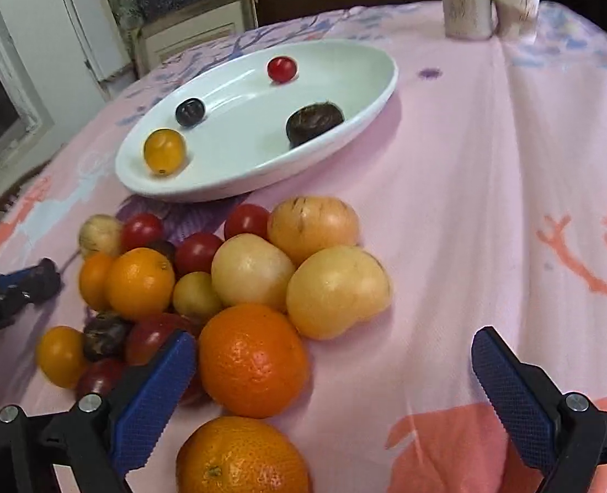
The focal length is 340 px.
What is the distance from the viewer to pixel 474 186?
17.6 cm

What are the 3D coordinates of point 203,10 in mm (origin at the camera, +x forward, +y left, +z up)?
(1065, 422, 922)

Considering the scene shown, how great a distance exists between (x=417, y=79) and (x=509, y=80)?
9.0 cm

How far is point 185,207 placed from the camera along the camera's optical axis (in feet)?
0.795

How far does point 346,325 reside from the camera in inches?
4.94

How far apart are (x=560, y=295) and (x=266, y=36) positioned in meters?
0.593

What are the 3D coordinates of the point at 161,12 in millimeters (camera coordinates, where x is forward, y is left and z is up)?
(1215, 701, 1080)

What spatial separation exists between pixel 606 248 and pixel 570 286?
0.034 meters

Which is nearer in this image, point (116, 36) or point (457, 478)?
point (457, 478)

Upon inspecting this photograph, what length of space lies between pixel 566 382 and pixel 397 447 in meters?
0.072

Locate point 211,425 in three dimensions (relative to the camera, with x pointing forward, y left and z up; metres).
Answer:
(0.102, 0.033, -0.061)

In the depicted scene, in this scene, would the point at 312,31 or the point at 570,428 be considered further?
the point at 312,31

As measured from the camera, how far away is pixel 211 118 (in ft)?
1.058

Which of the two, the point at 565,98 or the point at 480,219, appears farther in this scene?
the point at 565,98

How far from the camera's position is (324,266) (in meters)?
0.129

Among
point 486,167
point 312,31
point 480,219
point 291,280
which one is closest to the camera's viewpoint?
point 291,280

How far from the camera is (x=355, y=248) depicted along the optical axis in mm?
134

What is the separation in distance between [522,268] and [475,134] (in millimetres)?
118

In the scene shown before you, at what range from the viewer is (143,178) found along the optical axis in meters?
0.254

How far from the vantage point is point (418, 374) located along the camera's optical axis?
0.121 m

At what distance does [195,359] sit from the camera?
0.380 ft

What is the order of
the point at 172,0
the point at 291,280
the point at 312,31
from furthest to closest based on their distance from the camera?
the point at 172,0 > the point at 312,31 > the point at 291,280

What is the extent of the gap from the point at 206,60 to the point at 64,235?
1.289 ft
